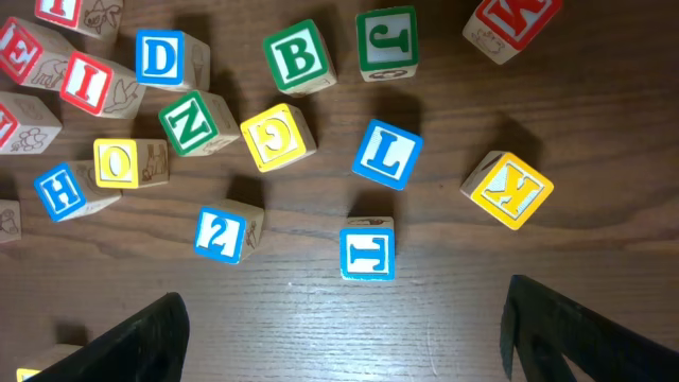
narrower than 6 cm, the blue-lettered cube located at 389,150? Answer yes or no. yes
Estimate the true distance between the blue-lettered cube located at 389,150 and the yellow cube located at 277,133. 6 cm
From this vantage point, how far off is the blue-lettered cube located at 389,150? 18 cm
